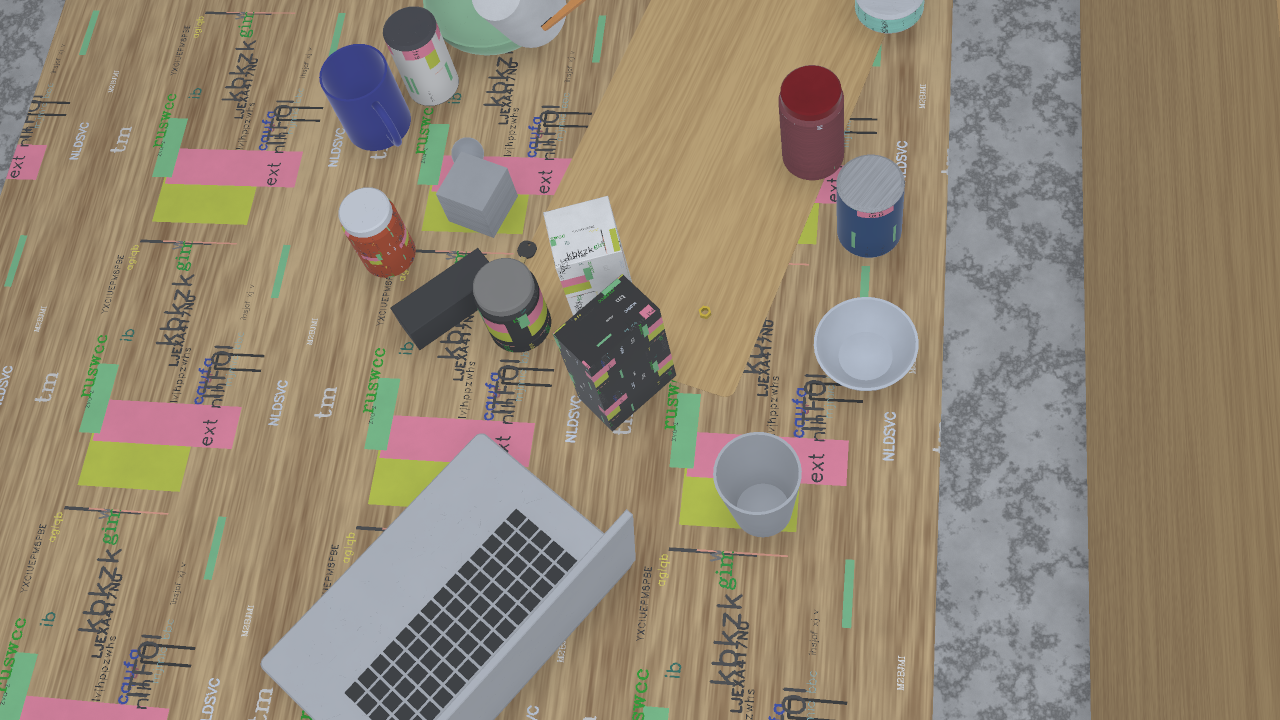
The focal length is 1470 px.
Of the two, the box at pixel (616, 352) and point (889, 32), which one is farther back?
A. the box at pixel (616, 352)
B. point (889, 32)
B.
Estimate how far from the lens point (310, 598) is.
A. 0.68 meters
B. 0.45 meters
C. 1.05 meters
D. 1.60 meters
D.
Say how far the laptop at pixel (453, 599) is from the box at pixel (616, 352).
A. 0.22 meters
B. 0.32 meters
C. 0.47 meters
B.
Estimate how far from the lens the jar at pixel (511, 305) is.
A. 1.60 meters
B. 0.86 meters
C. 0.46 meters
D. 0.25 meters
A.
